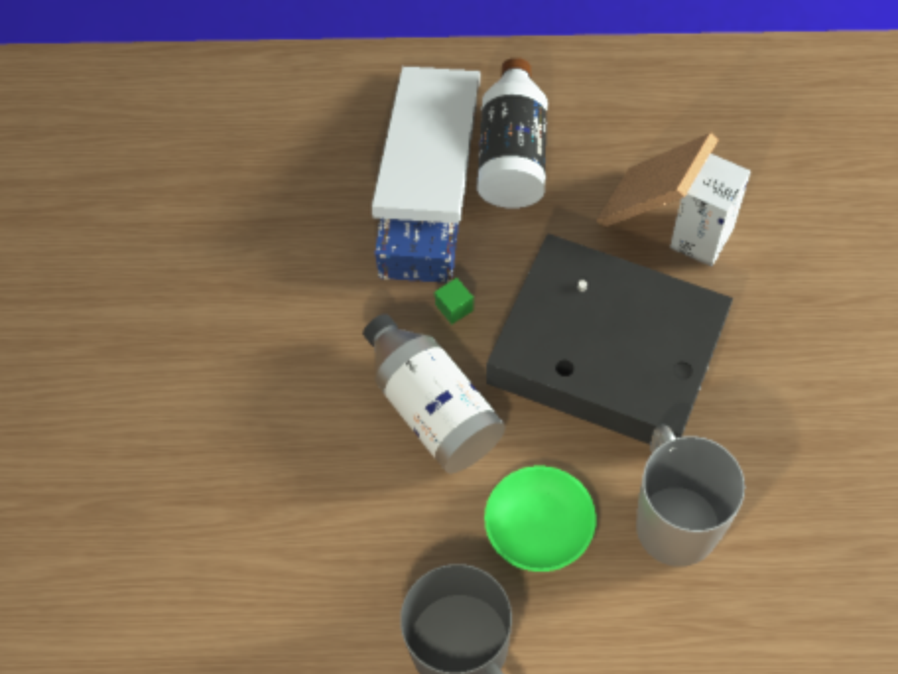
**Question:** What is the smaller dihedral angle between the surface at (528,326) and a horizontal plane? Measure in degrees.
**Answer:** 0°

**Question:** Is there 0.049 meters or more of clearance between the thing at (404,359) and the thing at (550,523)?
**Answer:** no

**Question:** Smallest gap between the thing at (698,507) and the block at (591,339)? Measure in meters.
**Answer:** 0.011 meters

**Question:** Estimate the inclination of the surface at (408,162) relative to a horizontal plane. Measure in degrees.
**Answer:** 14°

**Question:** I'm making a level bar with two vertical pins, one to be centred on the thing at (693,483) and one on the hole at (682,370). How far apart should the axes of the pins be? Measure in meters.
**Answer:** 0.132 meters

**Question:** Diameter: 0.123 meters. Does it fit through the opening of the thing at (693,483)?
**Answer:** no

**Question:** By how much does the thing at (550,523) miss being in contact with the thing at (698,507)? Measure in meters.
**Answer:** 0.035 meters

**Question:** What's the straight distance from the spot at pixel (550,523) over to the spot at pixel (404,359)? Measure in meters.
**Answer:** 0.192 meters

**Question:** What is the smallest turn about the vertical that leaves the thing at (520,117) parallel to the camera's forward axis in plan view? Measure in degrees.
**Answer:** 7°

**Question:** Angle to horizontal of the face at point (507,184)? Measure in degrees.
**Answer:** 90°

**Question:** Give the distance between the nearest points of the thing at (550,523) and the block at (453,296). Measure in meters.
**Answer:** 0.167 meters

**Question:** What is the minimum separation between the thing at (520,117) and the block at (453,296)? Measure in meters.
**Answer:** 0.099 meters

